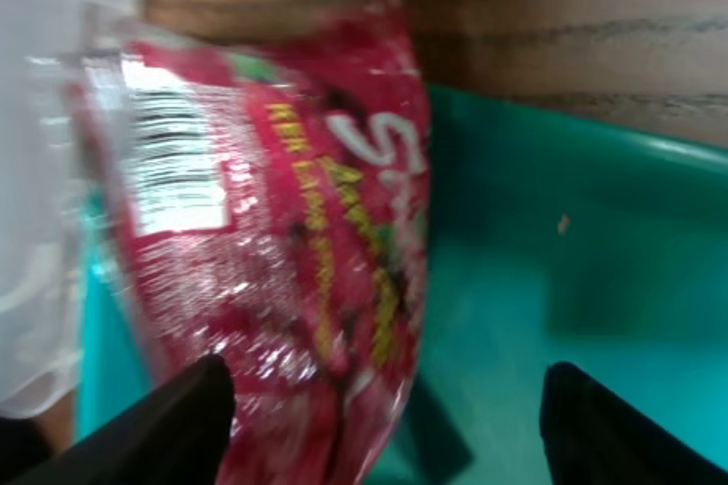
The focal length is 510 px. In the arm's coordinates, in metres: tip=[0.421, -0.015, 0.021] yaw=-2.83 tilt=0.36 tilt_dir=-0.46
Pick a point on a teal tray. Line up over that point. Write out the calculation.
Teal tray: at (705, 290)
Going straight down, the gripper lands at: (389, 375)
Offset right in the picture ~ 0.059 m
Offset up in the picture ~ 0.015 m
Picture right, in the arm's axes = (cos(yaw), sin(yaw)) = (cos(-2.83), sin(-2.83)) = (-0.952, -0.307)
Picture up, in the arm's axes = (-sin(yaw), cos(yaw)) = (0.307, -0.952)
Move = offset right * picture right + offset up * picture up = 0.059 * (-0.952, -0.307) + 0.015 * (0.307, -0.952) = (-0.052, -0.032) m
Goal = tip + move = (0.421, -0.015) + (-0.052, -0.032) = (0.369, -0.047) m
Distance to move = sqrt((-0.052)**2 + (-0.032)**2) = 0.061 m
Lined up before the move (within 0.02 m)? 0.061 >= 0.02, so no
